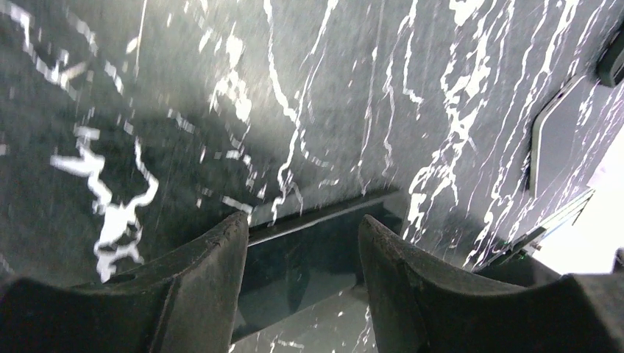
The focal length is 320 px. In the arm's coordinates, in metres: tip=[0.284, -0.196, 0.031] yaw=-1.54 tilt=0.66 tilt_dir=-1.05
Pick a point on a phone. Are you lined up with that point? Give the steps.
Phone: pixel (302, 257)
Where the gripper would land if it went straight down: (284, 201)
Offset right in the image ≈ 0.009 m
Offset up in the image ≈ -0.043 m
Image right, in the arm's axes = (cos(yaw), sin(yaw)) = (cos(-1.54), sin(-1.54)) = (0.031, -1.000)
Image up, in the arm's axes = (-sin(yaw), cos(yaw)) = (1.000, 0.031)
Move = offset right × image right + offset up × image up = 0.009 × (0.031, -1.000) + (-0.043) × (1.000, 0.031) = (-0.043, -0.010) m
Target = tip + move = (0.284, -0.196) + (-0.043, -0.010) = (0.241, -0.206) m
Length of the move = √((-0.043)² + (-0.010)²) = 0.044 m
Lined up (within 0.02 m)? 0.044 ≥ 0.02, so no
